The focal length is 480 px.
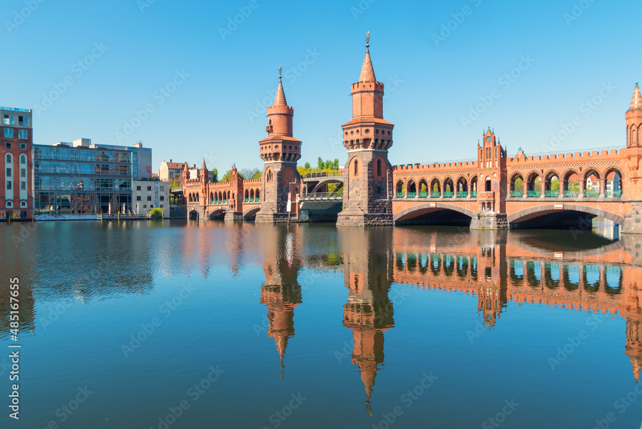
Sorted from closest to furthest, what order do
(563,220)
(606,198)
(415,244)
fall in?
(415,244) < (606,198) < (563,220)

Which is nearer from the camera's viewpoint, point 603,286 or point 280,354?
point 280,354

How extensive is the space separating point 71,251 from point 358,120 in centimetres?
4936

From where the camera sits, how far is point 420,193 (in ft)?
254

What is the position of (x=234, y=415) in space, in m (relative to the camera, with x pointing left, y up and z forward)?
(1.89, -4.36, 10.38)

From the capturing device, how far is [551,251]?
128 feet

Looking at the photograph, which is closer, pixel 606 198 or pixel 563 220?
pixel 606 198

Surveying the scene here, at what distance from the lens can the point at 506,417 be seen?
1020cm

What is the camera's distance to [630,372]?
12.6 meters

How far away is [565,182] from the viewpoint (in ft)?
198

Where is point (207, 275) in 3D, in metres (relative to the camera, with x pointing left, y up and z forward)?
(6.66, -3.58, 28.02)

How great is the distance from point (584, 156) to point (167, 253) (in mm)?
49178

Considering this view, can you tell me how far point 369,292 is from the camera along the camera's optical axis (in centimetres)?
2267

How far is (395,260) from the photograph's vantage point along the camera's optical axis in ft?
113

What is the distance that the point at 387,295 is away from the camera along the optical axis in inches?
872

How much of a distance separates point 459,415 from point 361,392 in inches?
92.8

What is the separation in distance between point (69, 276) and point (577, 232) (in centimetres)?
5911

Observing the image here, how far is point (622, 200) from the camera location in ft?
175

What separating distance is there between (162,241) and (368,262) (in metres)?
27.4

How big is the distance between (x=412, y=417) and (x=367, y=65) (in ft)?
244

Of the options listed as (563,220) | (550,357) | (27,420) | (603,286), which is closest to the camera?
(27,420)

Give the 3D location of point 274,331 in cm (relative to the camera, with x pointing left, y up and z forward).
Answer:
(161, -404, 1650)

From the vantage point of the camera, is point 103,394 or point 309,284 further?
point 309,284
